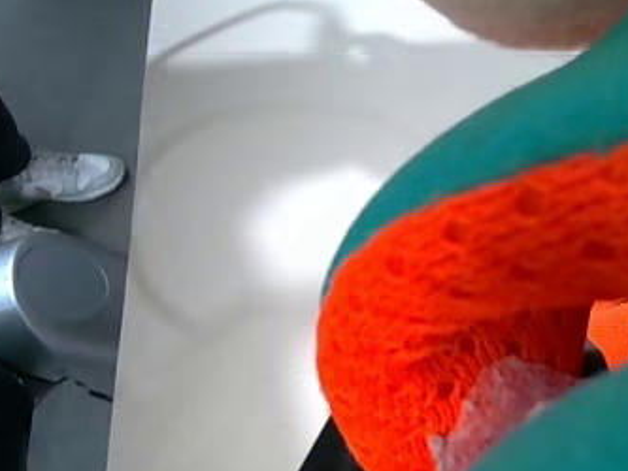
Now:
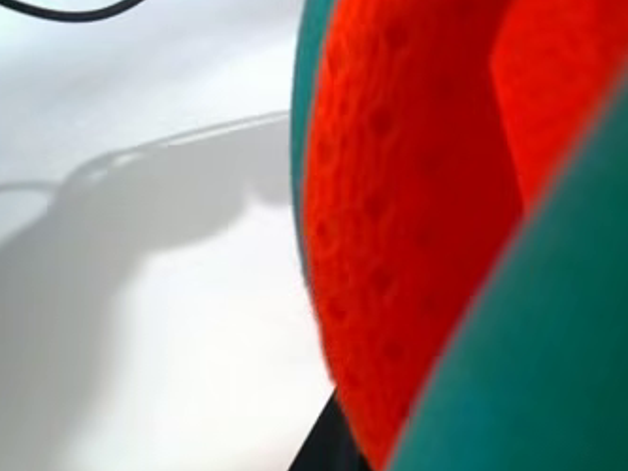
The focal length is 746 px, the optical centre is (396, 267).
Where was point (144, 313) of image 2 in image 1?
[331, 99]
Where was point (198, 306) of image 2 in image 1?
[384, 102]
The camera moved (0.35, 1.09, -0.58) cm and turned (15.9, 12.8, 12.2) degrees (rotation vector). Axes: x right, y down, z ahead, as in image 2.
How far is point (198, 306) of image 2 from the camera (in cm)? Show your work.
Same point in image 1: (384, 102)
Lens distortion: small
With the camera's turn undone = (384, 102) rotated by (-15.9, -12.8, -12.2) degrees = (203, 333)
Shift in y = 333 - 306 = 27 px
Pixels from centre = 333 - 267 = 66 px
Depth = (focal length × move down - pixels from centre × move ahead) / shift = (746 × 1.09 - 66 × (-0.58)) / 27 = (813.14 - (-38.28)) / 27 = 851.42 / 27 = 31.5 cm
